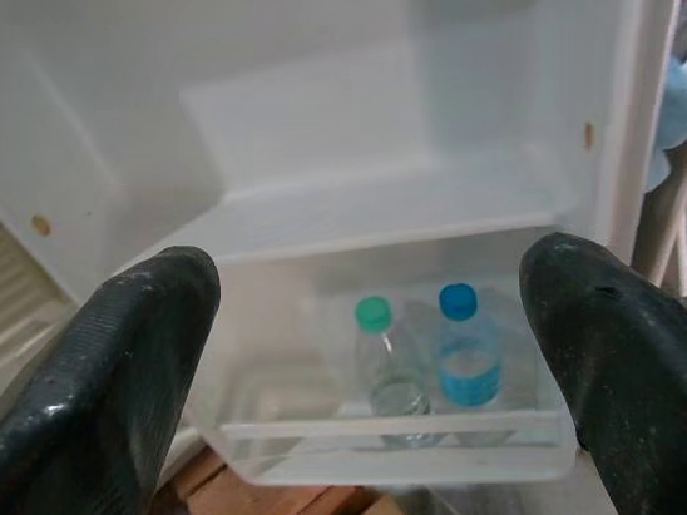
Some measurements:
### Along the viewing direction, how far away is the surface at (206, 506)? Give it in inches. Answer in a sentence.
Seen from the camera, the surface at (206, 506) lies at a depth of 27 in.

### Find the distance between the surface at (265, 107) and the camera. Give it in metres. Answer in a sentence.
The camera sees the surface at (265, 107) at a depth of 0.33 m.

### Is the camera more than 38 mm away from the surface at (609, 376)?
Yep

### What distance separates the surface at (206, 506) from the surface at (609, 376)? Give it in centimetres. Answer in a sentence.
In the real scene, the surface at (206, 506) and the surface at (609, 376) are separated by 73 cm, point to point.

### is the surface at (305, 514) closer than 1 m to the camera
Yep

